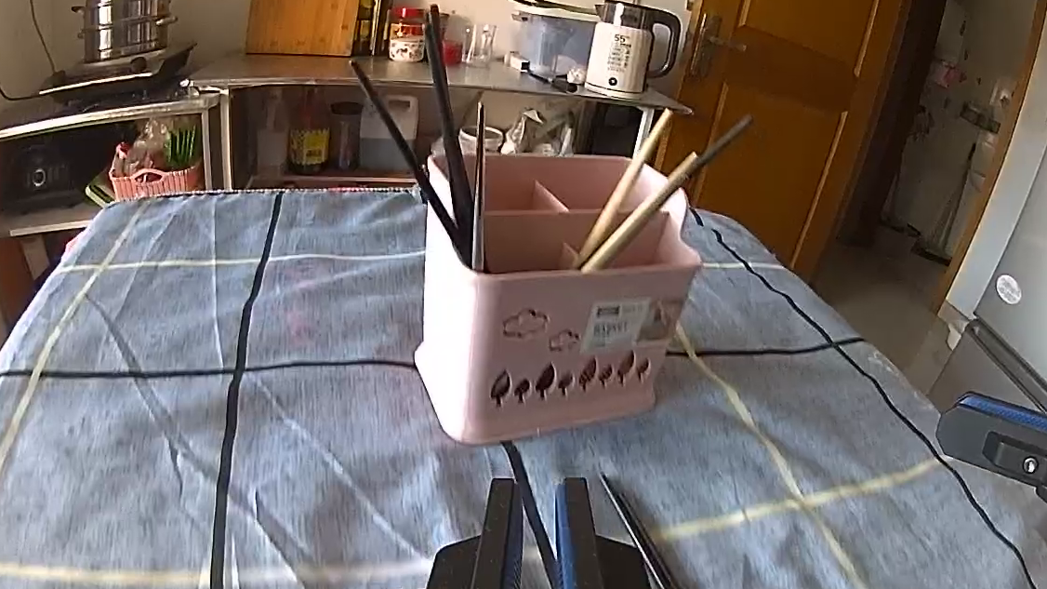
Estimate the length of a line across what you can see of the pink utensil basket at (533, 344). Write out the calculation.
True span ≈ 17.3 cm
Edge pixels: (555, 430), (560, 157)
Apparent span = √((560 − 555)² + (430 − 157)²) = 273 px
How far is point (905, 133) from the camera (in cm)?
273.9
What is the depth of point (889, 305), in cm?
247.1
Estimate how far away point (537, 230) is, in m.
0.315
